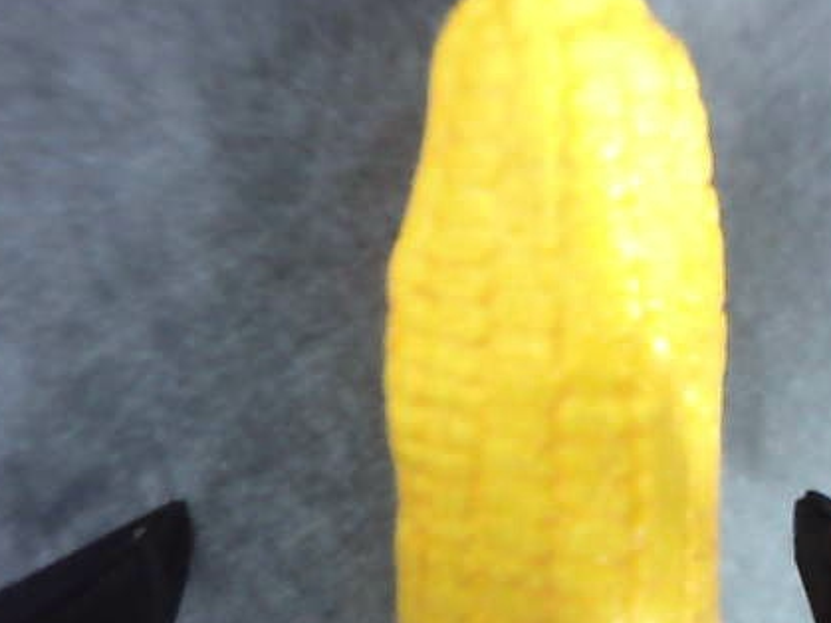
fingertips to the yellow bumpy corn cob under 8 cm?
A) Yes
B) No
A) Yes
